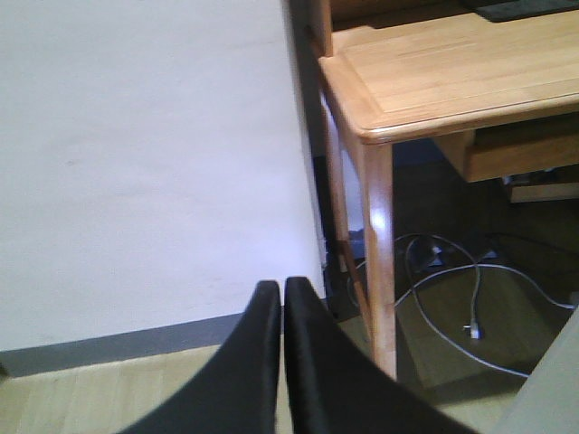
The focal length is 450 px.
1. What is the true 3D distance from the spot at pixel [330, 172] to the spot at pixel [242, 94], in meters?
0.451 m
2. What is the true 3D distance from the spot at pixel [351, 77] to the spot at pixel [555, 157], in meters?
0.313 m
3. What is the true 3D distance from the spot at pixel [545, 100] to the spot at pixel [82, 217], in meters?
0.864 m
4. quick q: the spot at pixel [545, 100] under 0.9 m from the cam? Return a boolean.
true
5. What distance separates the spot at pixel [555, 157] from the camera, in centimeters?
61.6 cm
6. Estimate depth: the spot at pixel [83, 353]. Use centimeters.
120.2 cm
